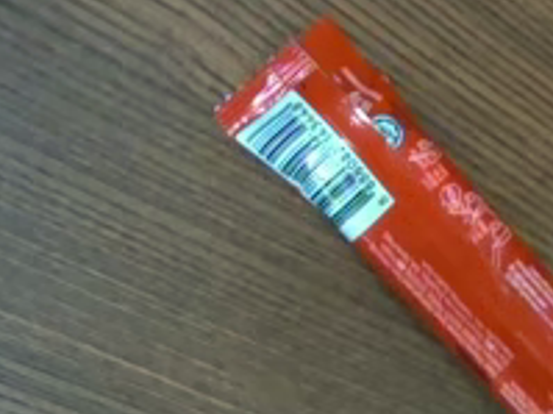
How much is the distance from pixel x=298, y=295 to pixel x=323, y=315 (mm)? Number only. 7
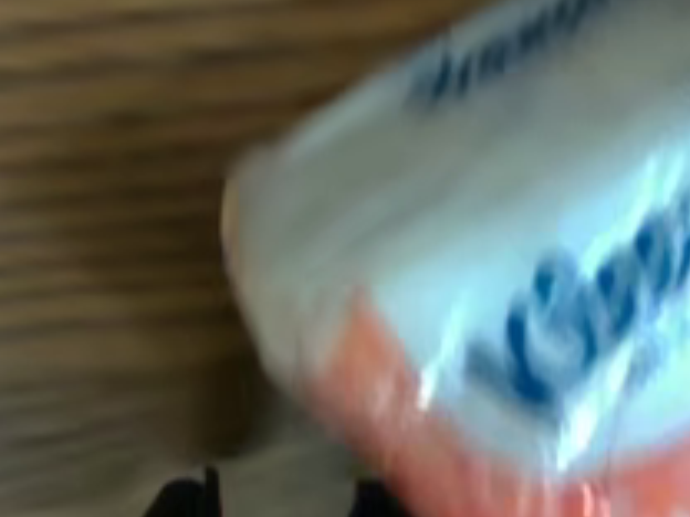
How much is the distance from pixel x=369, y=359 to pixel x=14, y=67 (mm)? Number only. 35
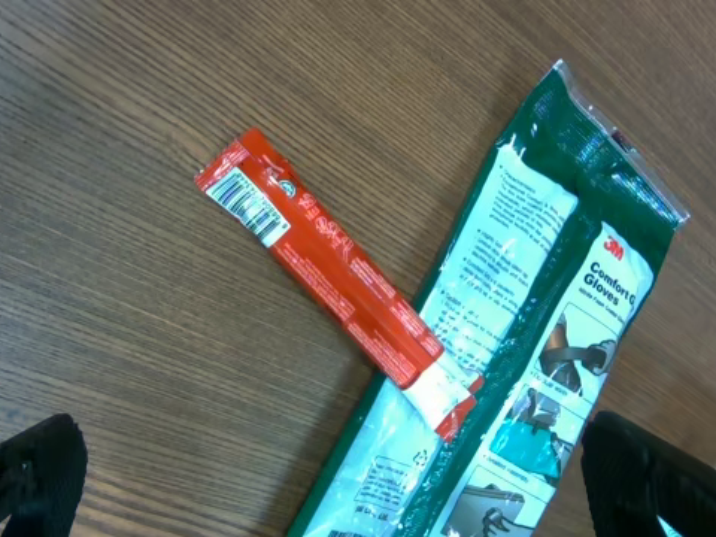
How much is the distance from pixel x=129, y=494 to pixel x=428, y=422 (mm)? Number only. 131
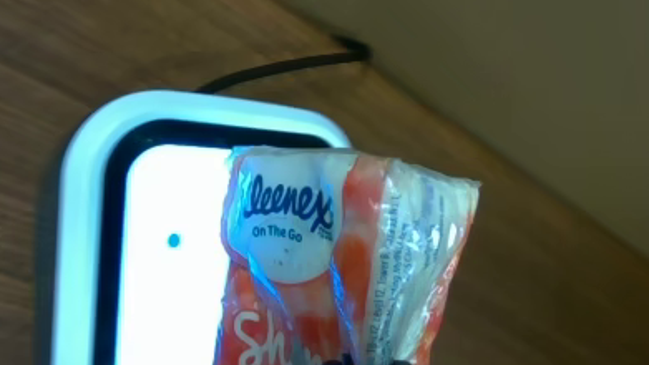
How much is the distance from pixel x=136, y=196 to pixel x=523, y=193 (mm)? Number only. 307
